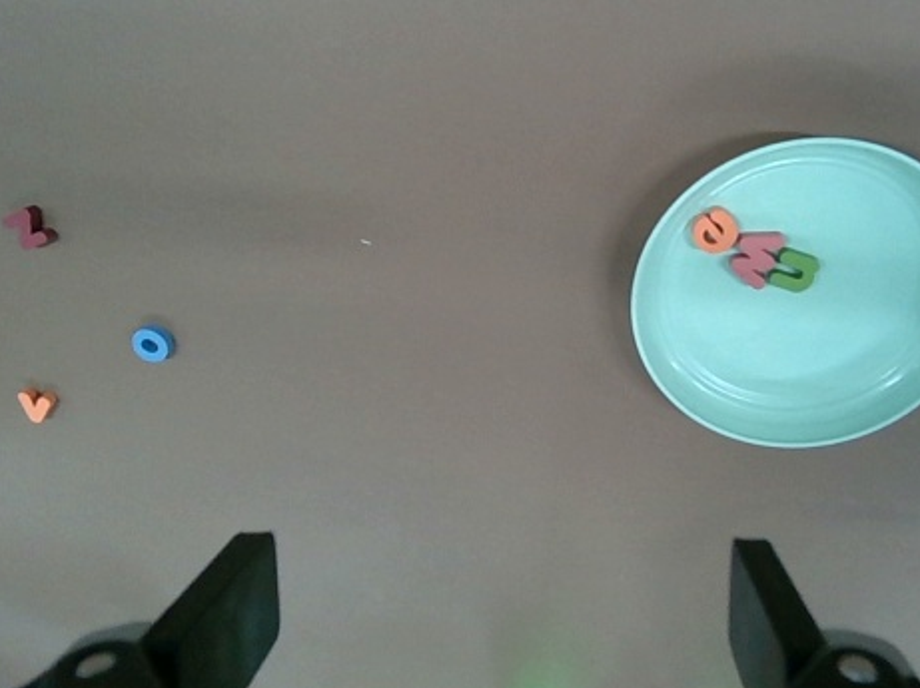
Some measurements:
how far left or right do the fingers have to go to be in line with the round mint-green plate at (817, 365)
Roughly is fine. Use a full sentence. Compared with the fingertips, the round mint-green plate sits off to the side by 173 millimetres to the right.
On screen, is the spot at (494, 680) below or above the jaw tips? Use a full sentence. In the photo, the spot at (494, 680) is below the jaw tips.
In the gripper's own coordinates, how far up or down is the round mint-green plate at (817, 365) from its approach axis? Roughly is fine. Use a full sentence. The up/down move of the end effector in its own frame that lines it up with the round mint-green plate at (817, 365) is 34 millimetres down.
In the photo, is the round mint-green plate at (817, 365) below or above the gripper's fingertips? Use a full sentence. The round mint-green plate at (817, 365) appears above the gripper's fingertips in the photo.
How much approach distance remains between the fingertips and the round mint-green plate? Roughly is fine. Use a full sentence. Along where the gripper points, the separation between its tips and the round mint-green plate is 313 millimetres.
